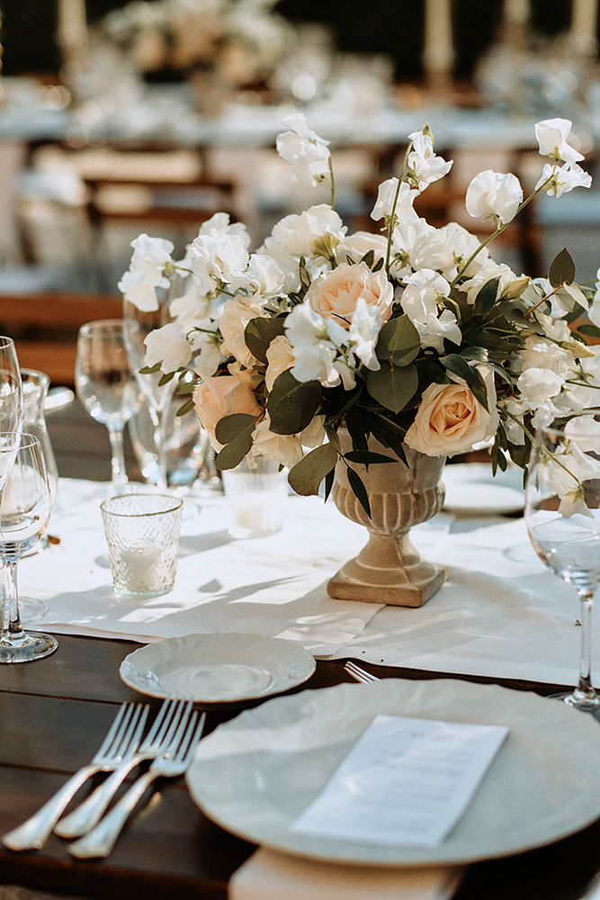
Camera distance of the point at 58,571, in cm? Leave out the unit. 169.3
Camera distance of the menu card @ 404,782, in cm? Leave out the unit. 124.2
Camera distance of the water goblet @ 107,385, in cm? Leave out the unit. 187.8
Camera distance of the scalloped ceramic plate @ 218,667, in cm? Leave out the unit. 143.9
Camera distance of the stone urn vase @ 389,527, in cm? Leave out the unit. 160.1
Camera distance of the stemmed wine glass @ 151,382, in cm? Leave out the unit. 186.7
